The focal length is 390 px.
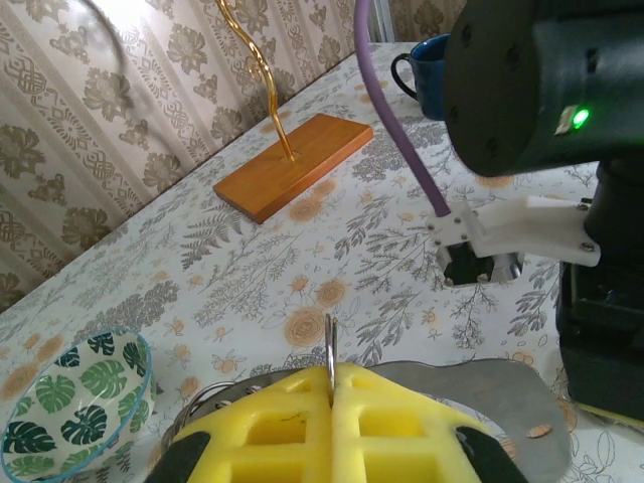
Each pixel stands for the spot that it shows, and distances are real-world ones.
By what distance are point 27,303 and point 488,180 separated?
23.83 inches

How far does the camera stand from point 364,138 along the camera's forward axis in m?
0.548

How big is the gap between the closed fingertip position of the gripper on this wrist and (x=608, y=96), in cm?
10.4

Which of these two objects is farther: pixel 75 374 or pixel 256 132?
pixel 256 132

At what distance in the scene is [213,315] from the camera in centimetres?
40.3

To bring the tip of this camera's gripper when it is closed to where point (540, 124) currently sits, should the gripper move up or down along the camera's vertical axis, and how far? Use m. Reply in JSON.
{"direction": "up", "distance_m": 0.066}

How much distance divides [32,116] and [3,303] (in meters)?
0.258

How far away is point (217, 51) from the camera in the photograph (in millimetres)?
640

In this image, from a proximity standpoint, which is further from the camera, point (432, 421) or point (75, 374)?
point (75, 374)

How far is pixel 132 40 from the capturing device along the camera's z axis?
0.549 meters

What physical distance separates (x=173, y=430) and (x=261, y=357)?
8.9 cm

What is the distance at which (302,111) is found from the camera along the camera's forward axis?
69.6cm

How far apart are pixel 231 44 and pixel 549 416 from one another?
26.40 inches

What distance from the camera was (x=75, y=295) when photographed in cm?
50.2

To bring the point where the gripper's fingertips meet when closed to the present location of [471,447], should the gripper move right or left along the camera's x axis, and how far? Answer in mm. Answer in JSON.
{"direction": "right", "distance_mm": 20}

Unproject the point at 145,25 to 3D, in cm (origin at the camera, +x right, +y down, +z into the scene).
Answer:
(-25.7, -30.9, 55.4)

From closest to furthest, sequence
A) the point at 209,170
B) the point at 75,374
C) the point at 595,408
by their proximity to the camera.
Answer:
the point at 595,408
the point at 75,374
the point at 209,170

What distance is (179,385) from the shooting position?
353mm

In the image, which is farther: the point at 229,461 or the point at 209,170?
the point at 209,170

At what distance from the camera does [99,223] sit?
1.938 feet

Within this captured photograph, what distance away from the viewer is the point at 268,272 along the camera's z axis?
425 millimetres

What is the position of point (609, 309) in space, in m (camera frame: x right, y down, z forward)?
(0.113, 0.027, 0.155)

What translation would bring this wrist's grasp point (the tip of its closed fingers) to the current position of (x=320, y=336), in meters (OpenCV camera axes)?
(-0.006, 0.049, 0.252)

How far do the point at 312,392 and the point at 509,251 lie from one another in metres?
0.144

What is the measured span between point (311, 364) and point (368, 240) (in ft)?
0.478

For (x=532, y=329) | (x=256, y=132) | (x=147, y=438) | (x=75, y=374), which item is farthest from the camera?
(x=256, y=132)

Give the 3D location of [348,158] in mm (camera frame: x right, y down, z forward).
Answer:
(32, -115, 541)
